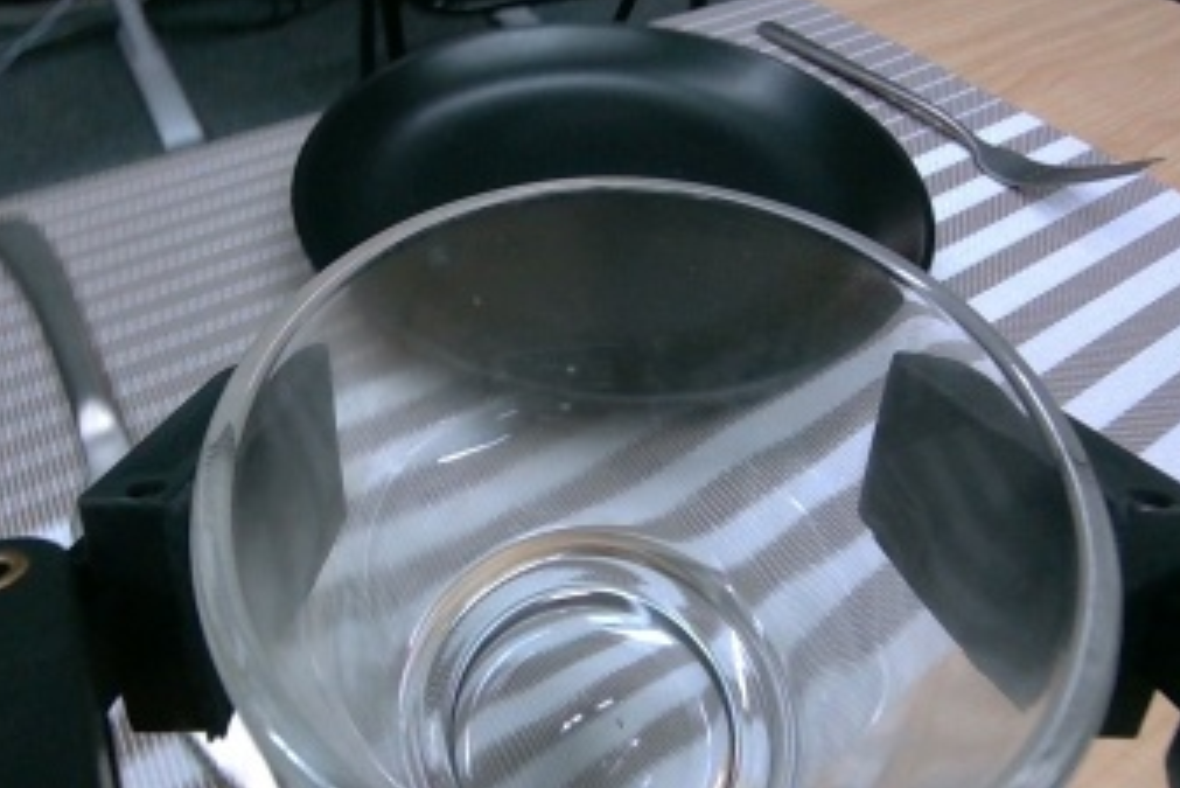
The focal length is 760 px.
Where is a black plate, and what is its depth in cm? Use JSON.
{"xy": [533, 103], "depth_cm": 30.7}
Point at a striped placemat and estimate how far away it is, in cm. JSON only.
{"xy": [1118, 278], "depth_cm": 26.8}
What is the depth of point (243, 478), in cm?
7.8
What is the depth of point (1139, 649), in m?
0.070
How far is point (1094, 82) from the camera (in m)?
0.357
